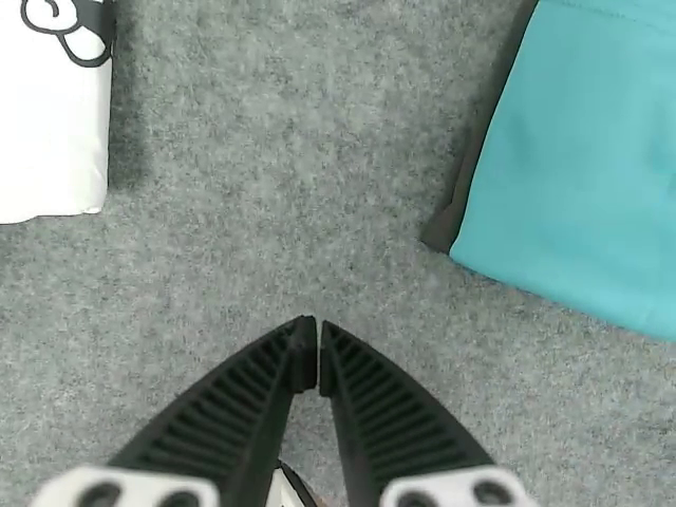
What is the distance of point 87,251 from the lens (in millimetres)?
248

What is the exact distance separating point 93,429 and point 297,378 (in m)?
0.197

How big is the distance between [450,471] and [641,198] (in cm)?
19.9

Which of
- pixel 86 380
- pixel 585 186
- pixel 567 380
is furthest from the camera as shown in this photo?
pixel 567 380

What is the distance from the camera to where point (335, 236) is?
26.1 centimetres

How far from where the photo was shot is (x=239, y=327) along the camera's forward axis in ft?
0.853

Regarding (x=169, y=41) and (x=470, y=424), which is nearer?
(x=169, y=41)

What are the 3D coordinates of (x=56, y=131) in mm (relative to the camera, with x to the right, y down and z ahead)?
(-133, -56, 218)

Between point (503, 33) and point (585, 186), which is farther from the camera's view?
point (503, 33)

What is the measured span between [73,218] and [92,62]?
0.257 ft

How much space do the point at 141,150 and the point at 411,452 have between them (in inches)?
8.60

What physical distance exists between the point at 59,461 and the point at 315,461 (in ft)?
0.453

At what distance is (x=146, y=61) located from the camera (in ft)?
0.792

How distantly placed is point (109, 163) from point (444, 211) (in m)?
0.178

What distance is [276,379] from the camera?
10.6 cm

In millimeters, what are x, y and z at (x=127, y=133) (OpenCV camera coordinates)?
(-113, -62, 245)

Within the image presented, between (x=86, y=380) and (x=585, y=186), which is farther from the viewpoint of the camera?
(x=86, y=380)

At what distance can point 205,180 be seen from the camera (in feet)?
0.823

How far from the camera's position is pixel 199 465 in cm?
8.1

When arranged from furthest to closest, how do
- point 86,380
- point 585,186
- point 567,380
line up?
point 567,380 > point 86,380 > point 585,186

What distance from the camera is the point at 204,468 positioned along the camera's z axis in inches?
3.17

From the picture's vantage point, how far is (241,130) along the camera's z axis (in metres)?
0.250

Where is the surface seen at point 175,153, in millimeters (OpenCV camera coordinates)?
(-90, -52, 248)
